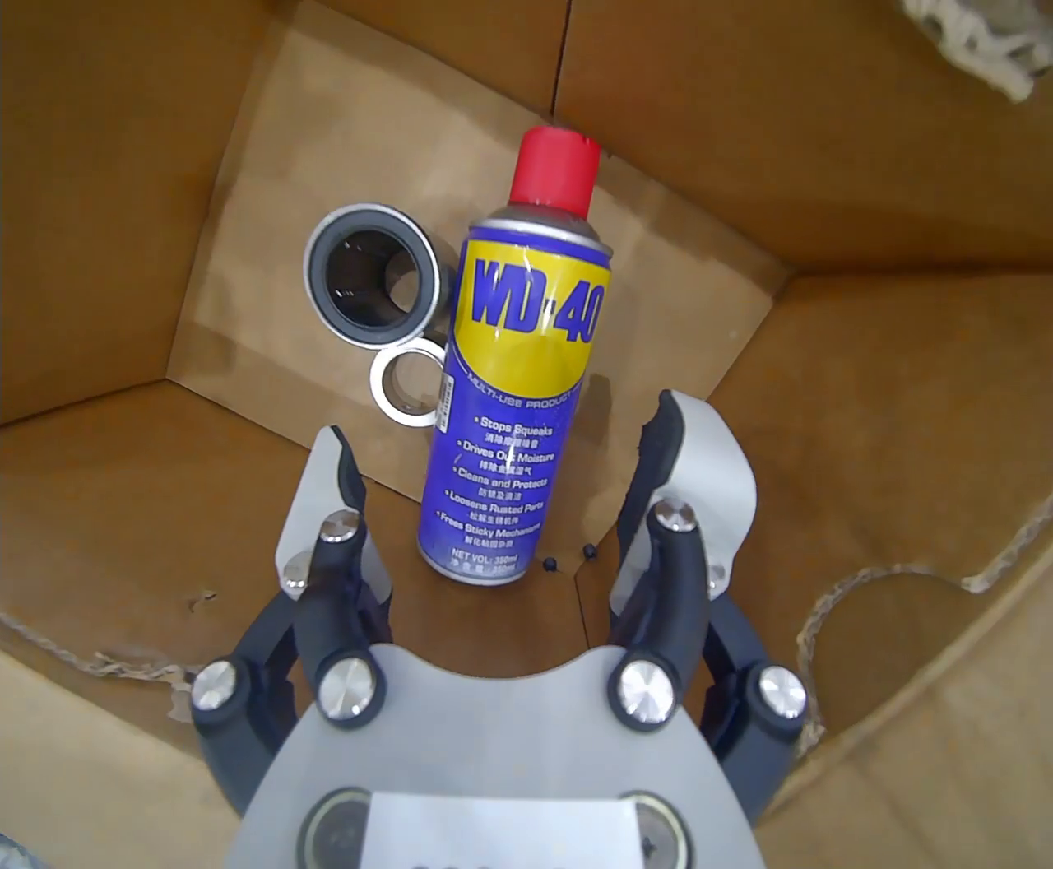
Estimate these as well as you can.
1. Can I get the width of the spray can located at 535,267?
Roughly 57 millimetres
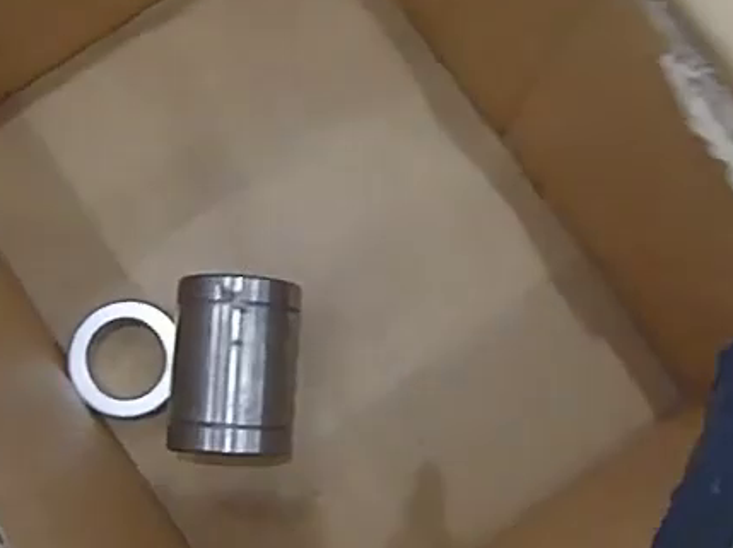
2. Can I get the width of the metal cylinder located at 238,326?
Roughly 47 millimetres
